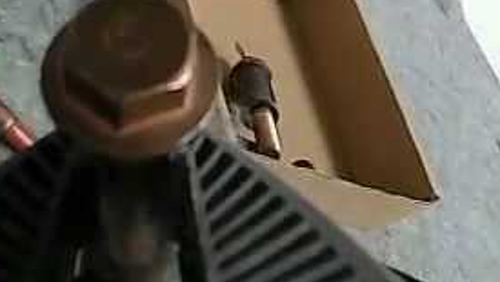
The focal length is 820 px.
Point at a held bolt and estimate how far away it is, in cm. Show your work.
Pixel: (126, 68)
Opposite edges: (71, 135), (188, 18)
Span in pixels = sqrt((188 - 71)**2 + (135 - 18)**2) = 165 px
True span ~ 2.2 cm
Distance = focal length * true span / span in pixels = 820 * 2.2 / 165 = 10.9 cm
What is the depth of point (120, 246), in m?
0.120
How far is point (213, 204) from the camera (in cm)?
10.5
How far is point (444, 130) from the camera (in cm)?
50.9
